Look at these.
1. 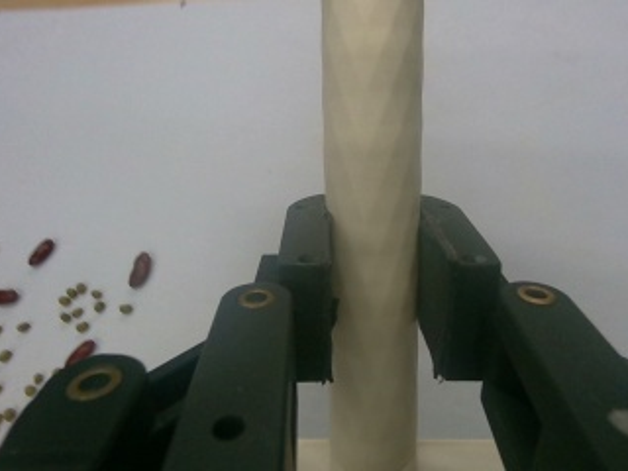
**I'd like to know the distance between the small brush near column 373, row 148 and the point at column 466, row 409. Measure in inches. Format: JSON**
{"answer_in": 4.6}

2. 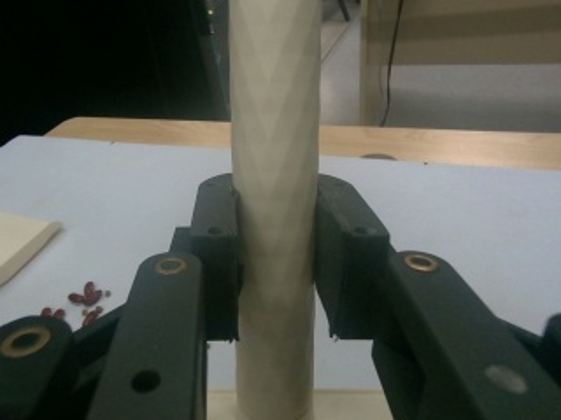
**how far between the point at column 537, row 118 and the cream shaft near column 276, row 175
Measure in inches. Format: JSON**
{"answer_in": 76.7}

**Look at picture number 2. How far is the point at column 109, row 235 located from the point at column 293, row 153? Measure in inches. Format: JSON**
{"answer_in": 12.8}

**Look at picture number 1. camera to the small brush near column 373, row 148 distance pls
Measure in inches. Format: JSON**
{"answer_in": 3.3}

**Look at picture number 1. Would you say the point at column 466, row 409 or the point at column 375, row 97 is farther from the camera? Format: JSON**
{"answer": "point at column 466, row 409"}

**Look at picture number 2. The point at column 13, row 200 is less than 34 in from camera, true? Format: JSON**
{"answer": true}

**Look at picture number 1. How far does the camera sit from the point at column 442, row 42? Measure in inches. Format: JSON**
{"answer_in": 10.0}

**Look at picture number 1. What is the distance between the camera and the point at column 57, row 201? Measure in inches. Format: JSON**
{"answer_in": 10.3}

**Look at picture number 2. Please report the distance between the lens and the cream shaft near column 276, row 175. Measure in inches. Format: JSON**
{"answer_in": 3.4}

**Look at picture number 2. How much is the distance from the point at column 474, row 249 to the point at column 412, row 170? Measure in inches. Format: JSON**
{"answer_in": 4.3}

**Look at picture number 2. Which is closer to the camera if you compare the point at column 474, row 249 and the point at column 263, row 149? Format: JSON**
{"answer": "point at column 263, row 149"}

